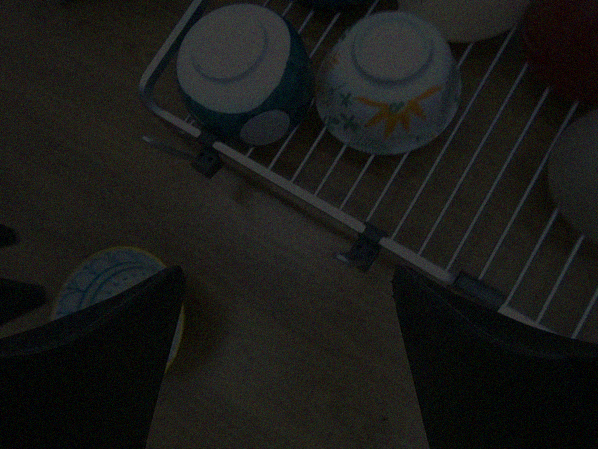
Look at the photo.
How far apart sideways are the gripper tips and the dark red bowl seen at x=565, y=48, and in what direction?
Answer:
Right 0.20 m
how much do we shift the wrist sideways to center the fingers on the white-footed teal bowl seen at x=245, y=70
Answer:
Left 0.03 m
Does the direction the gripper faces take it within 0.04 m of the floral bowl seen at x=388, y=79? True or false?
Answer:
False
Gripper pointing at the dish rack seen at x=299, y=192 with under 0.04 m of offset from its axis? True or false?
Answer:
False
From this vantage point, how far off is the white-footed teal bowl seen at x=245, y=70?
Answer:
About 0.26 m
